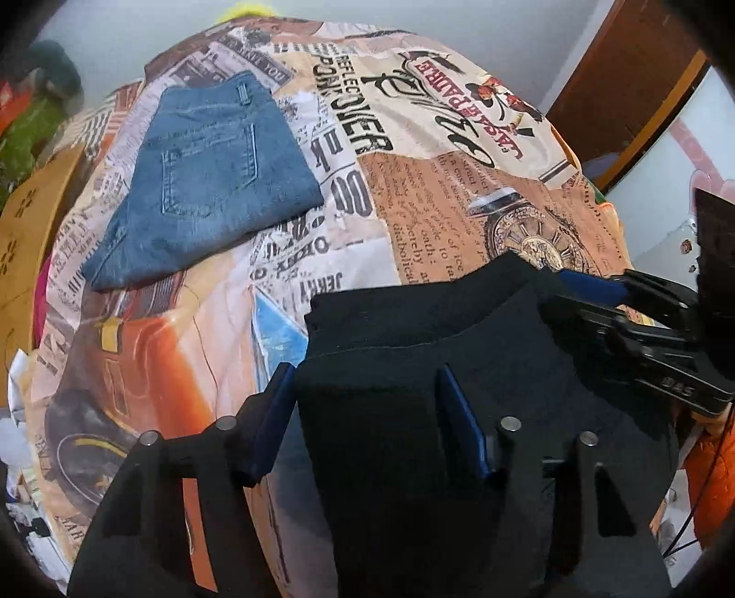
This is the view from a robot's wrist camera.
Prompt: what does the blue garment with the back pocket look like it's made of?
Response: denim

Prompt: Do you think the newspaper-print bed cover at [412, 192] or the black fabric pants at [412, 331] is closer to the camera? Answer in a sentence.
Response: Depth-wise, of the newspaper-print bed cover at [412, 192] and the black fabric pants at [412, 331], the nearer is the black fabric pants.

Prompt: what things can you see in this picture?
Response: there's a pair of folded blue jeans, a black garment, a newspaper-print bed cover, black gripper parts and a yellowish wooden object at the left edge.

Prompt: Distance from camera to the surface at [436, 164] minus distance to the surface at [161, 232]: what is it? Use centimeters. Answer in a sentence.
Response: From the viewpoint, the surface at [436, 164] is farther than the surface at [161, 232] by approximately 6.0 cm.

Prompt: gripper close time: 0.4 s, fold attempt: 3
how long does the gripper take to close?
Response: 0.4 s

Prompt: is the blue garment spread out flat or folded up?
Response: it's folded up.

Prompt: From the camera, how far is the surface at [488, 338]? Use centimeters. Answer in a sentence.
Response: In this image, the depth of the surface at [488, 338] is roughly 14.6 cm.

